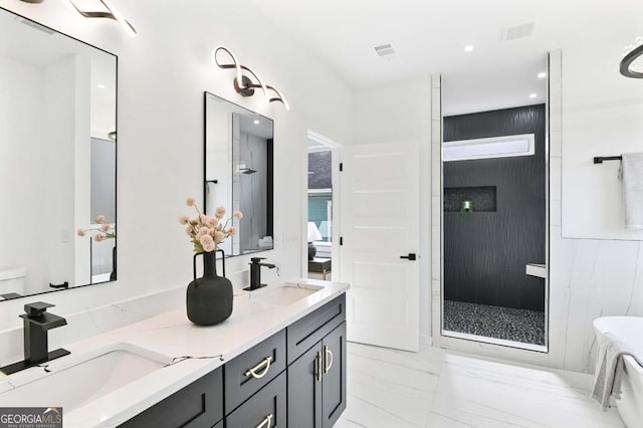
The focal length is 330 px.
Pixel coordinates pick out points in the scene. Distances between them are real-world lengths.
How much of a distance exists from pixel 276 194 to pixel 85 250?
133cm

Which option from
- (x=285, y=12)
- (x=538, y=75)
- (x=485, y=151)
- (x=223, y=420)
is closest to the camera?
(x=223, y=420)

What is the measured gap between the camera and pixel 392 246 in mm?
3322

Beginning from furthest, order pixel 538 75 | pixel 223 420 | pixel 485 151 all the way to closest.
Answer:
1. pixel 485 151
2. pixel 538 75
3. pixel 223 420

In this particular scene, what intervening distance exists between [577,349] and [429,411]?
1.54 metres

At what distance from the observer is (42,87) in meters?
1.12

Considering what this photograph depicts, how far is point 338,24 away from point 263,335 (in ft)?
7.27

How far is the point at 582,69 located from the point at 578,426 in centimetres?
273

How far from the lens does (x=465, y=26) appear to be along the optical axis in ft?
8.10

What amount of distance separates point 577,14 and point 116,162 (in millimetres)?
3089

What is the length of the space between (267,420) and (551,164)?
2.99 m

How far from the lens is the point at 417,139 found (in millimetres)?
3428

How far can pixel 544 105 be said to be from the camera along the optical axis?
13.6 feet

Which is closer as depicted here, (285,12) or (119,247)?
(119,247)

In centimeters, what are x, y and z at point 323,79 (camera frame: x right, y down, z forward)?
(1, -124, 305)

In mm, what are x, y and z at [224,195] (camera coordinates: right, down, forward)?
(-561, -108, 1906)

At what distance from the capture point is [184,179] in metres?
1.66

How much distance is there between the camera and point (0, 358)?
101cm

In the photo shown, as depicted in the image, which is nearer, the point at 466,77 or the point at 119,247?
the point at 119,247

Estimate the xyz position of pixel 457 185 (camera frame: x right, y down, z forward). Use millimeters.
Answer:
(1962, -413, 4750)

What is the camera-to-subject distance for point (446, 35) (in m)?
2.60

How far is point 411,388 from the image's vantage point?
2.59 m

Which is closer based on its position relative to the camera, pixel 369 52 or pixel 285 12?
pixel 285 12
